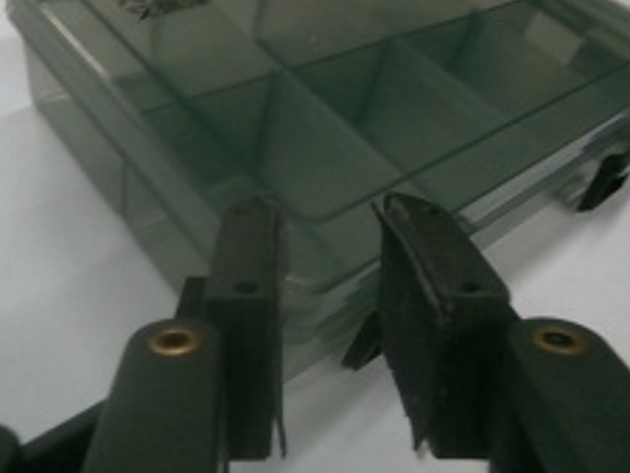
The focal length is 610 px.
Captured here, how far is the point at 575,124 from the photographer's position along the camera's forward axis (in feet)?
0.574

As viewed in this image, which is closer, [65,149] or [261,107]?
[261,107]

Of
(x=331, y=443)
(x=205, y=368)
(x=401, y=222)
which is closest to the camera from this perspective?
(x=205, y=368)

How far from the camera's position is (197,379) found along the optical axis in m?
0.064

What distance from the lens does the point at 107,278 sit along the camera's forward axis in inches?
6.24

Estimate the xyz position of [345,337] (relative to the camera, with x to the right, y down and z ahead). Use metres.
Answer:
(0.007, 0.023, 0.142)

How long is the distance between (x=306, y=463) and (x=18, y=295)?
8.2cm

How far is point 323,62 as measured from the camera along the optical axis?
0.178 metres

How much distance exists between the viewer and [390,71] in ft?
0.634

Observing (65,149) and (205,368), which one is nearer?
(205,368)

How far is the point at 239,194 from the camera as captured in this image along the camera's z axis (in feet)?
0.427

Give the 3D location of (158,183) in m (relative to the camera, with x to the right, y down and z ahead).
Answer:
(-0.036, -0.012, 0.136)

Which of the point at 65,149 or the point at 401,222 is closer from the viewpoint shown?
the point at 401,222

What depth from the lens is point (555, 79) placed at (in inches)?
8.14

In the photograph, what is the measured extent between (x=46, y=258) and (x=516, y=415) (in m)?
0.128

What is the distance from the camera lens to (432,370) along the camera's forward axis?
7.9cm

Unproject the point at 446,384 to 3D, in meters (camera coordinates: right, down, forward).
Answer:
(0.016, 0.019, 0.079)

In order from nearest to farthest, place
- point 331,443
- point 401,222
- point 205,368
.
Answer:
point 205,368
point 401,222
point 331,443

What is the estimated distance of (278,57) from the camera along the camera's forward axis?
17.3 cm

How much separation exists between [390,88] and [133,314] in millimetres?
103

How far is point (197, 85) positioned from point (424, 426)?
0.105 meters

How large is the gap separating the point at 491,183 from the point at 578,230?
0.091 metres
